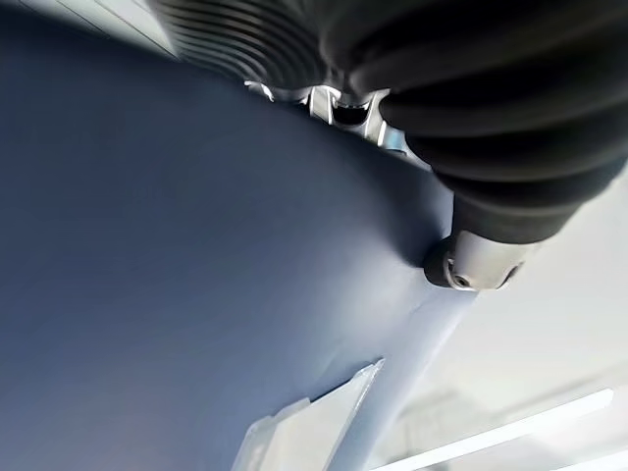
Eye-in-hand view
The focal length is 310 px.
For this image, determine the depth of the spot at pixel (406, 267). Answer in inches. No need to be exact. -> 5 in
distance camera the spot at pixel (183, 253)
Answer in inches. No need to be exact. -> 3 in
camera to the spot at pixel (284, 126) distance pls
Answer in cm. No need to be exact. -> 7 cm
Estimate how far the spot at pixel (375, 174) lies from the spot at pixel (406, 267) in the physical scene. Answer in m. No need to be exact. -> 0.05 m
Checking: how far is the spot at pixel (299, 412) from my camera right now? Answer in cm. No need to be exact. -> 15 cm
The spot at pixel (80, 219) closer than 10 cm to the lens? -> Yes
